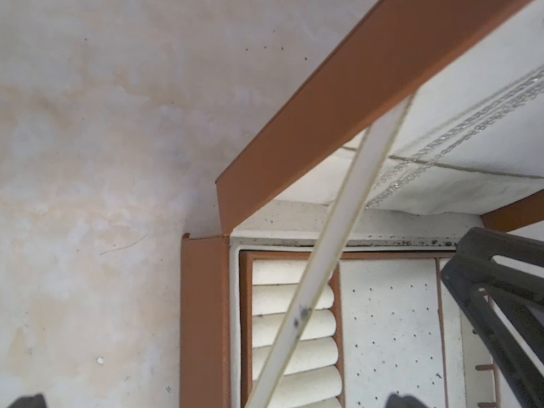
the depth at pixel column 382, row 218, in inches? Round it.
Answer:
9 in
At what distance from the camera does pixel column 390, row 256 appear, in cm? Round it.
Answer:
24 cm
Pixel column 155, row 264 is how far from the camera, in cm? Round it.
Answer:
21 cm
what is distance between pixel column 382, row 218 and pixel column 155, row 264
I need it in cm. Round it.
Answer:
14 cm
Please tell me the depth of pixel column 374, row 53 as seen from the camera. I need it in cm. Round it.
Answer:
11 cm
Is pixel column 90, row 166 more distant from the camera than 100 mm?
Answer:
Yes
